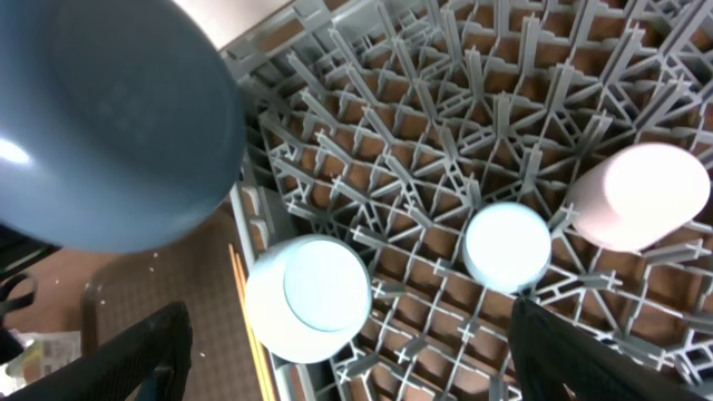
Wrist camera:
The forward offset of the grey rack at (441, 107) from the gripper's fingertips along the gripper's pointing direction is 33.0 centimetres.
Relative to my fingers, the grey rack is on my right.
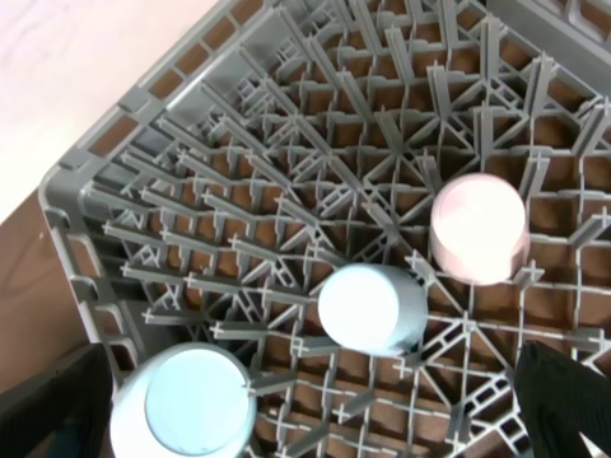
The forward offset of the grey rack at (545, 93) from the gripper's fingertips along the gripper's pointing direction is 27.5 centimetres.
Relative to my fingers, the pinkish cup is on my right.
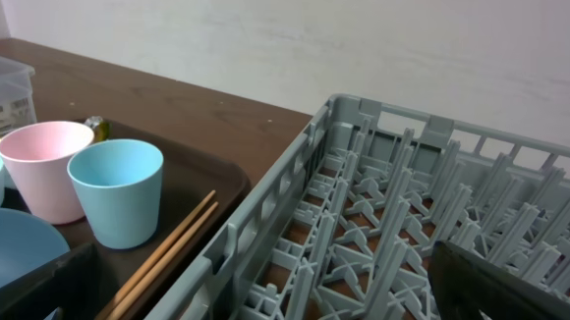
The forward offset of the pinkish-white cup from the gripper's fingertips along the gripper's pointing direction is 21.3 centimetres.
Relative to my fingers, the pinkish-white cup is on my left.
